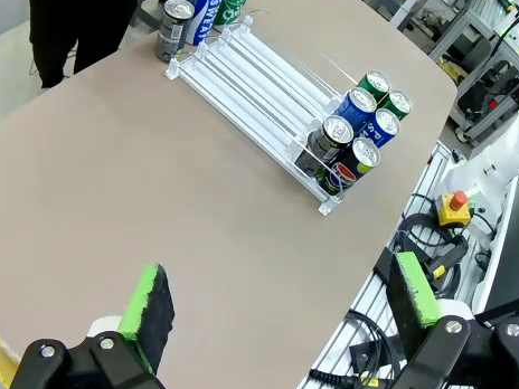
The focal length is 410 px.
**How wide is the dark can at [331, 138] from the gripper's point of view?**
0.054 m.

